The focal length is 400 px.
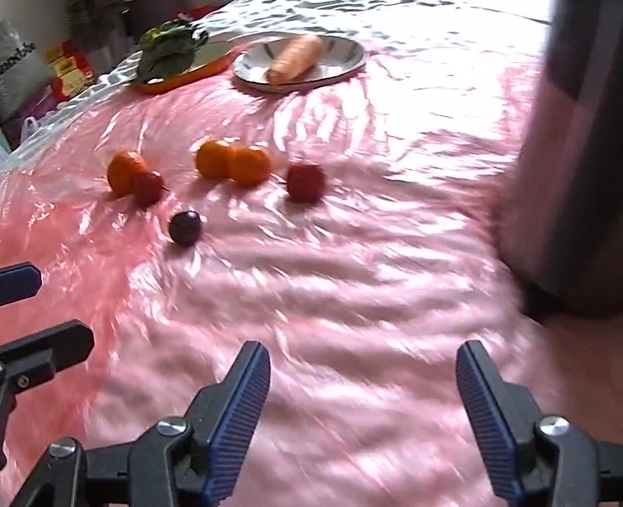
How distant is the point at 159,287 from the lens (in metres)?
0.276

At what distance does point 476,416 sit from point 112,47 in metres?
2.261

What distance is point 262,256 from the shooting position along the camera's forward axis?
28.5cm

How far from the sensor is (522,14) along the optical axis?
670mm

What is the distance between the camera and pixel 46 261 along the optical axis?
0.310 m

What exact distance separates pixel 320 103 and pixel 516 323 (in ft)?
1.047

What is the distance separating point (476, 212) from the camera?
30.4cm

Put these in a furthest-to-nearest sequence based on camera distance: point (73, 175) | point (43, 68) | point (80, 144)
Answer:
point (43, 68) > point (80, 144) > point (73, 175)

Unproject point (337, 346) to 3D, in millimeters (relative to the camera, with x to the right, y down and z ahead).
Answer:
(14, 53, 223)

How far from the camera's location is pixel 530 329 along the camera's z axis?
8.71 inches

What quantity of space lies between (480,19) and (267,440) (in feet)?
2.585

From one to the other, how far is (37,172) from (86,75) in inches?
63.40

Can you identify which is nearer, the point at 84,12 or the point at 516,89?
the point at 516,89

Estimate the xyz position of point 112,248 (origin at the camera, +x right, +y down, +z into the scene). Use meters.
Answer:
(-0.175, -0.003, 0.318)

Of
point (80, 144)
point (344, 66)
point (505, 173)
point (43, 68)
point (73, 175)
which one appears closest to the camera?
point (505, 173)

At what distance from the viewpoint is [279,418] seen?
0.193 meters

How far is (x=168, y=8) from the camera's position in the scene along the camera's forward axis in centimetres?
181.7

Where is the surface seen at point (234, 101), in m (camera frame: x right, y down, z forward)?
(-0.100, -0.187, 0.464)

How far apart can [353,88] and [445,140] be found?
0.154 m

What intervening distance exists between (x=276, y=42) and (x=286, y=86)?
0.187m

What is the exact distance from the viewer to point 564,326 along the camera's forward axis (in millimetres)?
222

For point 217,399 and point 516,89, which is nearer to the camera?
point 217,399

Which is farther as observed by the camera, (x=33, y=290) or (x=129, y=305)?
(x=129, y=305)
